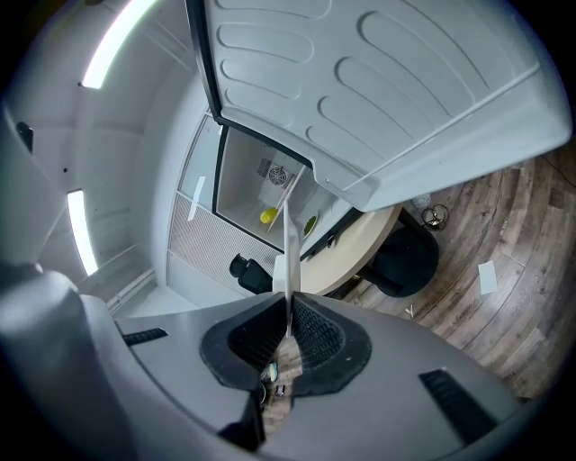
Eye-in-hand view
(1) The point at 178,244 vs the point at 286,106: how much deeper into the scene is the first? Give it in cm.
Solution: ~172.4 centimeters
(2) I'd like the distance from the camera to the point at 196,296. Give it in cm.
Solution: ~227.9 centimeters
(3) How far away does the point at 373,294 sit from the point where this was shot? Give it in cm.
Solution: ~91.0 centimeters
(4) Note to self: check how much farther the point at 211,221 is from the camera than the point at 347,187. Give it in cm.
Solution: ~147.9 centimeters
